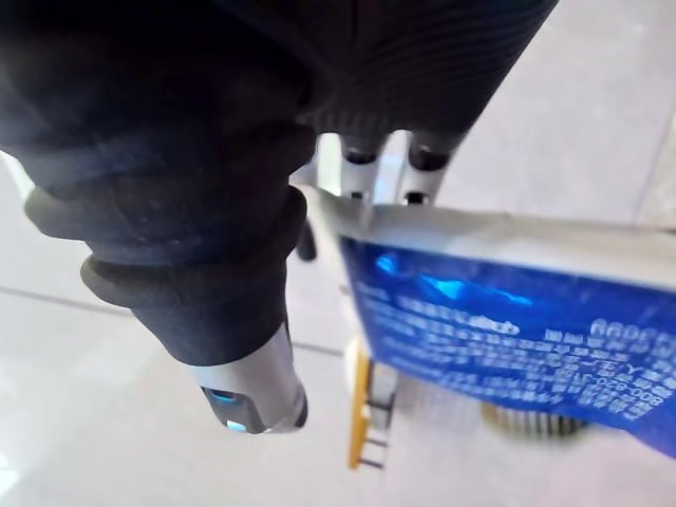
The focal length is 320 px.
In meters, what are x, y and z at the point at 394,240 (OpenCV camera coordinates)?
(0.024, -0.010, 0.117)

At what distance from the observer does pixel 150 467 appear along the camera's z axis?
0.67m

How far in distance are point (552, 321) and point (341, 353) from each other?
0.47m

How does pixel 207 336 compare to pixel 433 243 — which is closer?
pixel 207 336

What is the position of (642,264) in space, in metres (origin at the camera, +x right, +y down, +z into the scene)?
(0.084, 0.000, 0.085)

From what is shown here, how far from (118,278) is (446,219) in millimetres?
98

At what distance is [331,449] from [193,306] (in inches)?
26.08

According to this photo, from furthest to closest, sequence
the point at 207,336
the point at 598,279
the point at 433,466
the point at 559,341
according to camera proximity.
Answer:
the point at 433,466, the point at 559,341, the point at 598,279, the point at 207,336

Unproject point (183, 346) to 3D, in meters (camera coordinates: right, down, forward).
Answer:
(-0.039, 0.021, 0.083)

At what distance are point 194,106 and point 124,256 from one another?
3.0 centimetres

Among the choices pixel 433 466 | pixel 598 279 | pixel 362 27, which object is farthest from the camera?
pixel 433 466

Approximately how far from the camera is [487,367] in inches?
5.74

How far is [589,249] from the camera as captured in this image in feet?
0.31

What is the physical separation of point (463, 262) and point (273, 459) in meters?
0.66

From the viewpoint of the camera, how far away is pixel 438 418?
1.794 ft

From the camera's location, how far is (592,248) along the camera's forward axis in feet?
0.31

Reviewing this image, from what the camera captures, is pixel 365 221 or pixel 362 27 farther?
pixel 365 221

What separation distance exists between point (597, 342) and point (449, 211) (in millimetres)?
80

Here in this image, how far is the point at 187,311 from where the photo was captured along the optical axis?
0.07 metres

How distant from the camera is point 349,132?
83mm

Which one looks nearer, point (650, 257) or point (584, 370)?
point (650, 257)

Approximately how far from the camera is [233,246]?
63 mm

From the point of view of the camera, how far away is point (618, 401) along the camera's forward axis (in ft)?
0.47
